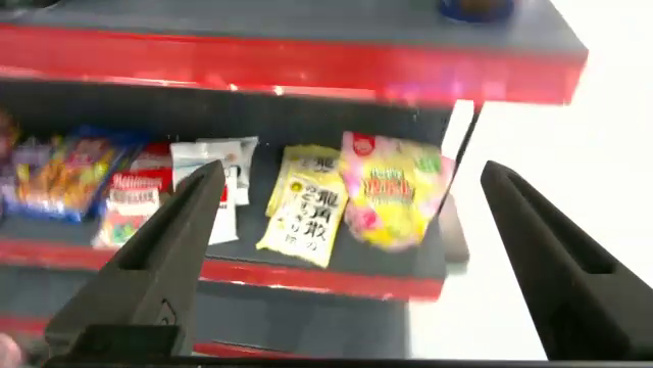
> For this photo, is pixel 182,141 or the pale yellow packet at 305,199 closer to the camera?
The closer one is the pale yellow packet at 305,199.
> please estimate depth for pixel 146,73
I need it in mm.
It's 282 mm away.
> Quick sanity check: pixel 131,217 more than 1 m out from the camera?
no
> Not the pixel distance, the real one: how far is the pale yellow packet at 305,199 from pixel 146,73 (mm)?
Best guess: 407 mm.
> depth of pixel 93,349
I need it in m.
Approximately 0.060 m.
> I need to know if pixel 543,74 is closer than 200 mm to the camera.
no
